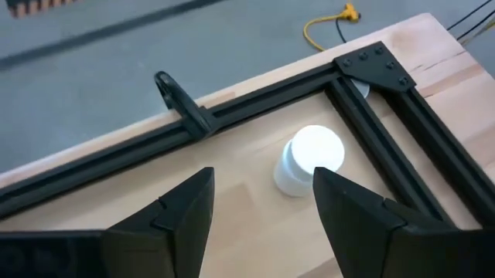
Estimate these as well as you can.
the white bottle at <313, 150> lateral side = Right.
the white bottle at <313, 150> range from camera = 6.5 inches.
